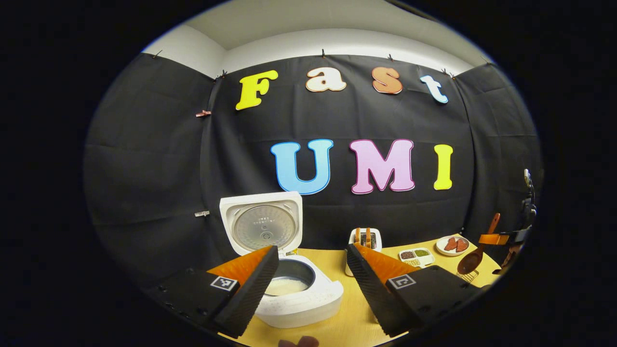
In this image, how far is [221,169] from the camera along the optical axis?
856mm

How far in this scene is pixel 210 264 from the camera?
72.4 centimetres

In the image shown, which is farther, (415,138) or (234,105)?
(234,105)

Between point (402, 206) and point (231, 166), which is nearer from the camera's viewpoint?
point (402, 206)

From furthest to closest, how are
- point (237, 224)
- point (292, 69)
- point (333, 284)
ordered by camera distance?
point (292, 69) > point (237, 224) > point (333, 284)

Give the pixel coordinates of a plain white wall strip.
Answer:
[337,41]

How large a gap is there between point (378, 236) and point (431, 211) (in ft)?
1.531

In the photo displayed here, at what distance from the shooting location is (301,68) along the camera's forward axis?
2.538ft

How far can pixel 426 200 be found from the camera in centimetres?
66.9

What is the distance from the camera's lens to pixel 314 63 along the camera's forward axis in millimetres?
762

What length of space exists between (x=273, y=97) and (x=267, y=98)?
4.1 cm

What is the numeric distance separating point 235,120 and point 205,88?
18.80 inches

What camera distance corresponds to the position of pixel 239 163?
839 mm

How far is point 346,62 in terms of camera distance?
726 millimetres

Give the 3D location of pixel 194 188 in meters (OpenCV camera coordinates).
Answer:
(-0.712, 0.089, 0.762)

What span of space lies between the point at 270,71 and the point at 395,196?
3.871ft

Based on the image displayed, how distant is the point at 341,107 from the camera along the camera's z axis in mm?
750

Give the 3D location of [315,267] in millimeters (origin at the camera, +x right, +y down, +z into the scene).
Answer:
(21, 322, 402)
